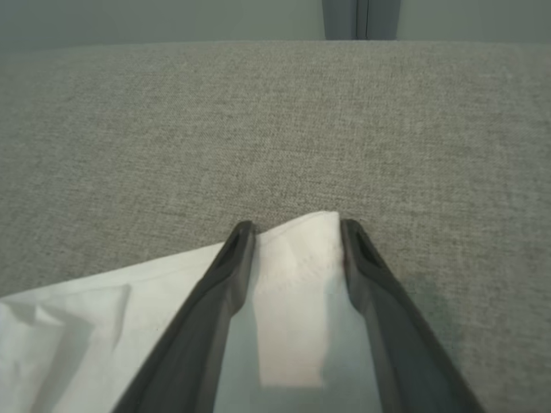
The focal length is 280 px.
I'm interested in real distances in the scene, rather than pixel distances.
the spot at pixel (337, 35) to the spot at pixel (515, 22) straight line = 21.4 centimetres.
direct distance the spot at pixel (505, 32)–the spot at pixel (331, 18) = 22.0 centimetres.
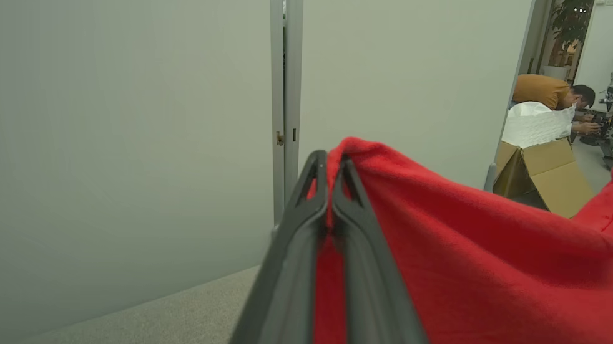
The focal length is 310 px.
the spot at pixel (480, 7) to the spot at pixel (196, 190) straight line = 92.9 centimetres.
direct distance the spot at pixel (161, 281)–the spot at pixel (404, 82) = 75.6 centimetres.
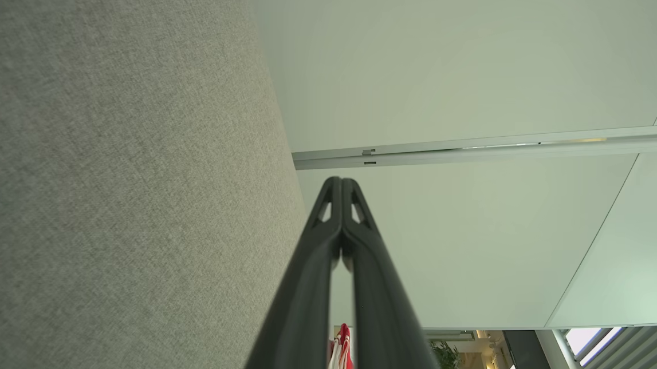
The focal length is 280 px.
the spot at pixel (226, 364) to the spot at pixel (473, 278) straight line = 104.4 centimetres.
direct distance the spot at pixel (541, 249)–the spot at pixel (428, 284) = 39.8 centimetres.
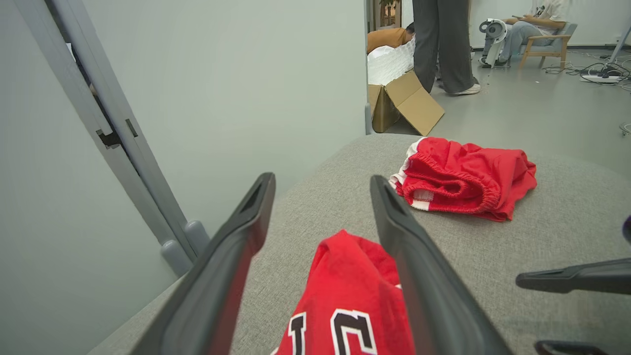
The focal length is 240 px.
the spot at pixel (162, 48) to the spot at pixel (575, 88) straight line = 257.9 centimetres.
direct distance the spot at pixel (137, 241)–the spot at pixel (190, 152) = 20.4 centimetres.
